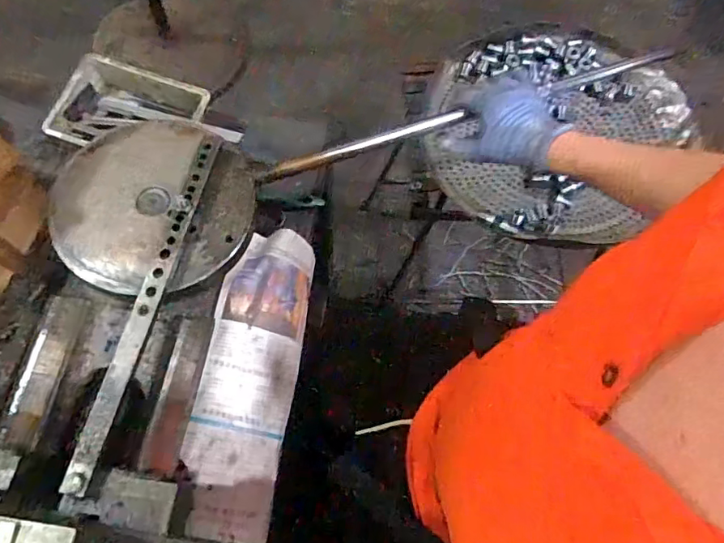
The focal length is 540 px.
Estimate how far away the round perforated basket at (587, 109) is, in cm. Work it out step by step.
Opposite edges: (422, 136), (700, 136)
True size ≈ 40.5 cm
Size in pixels = 700 - 422 = 278 px
Distance = focal length × true size / size in pixels = 540 × 40.5 / 278 = 78.7 cm
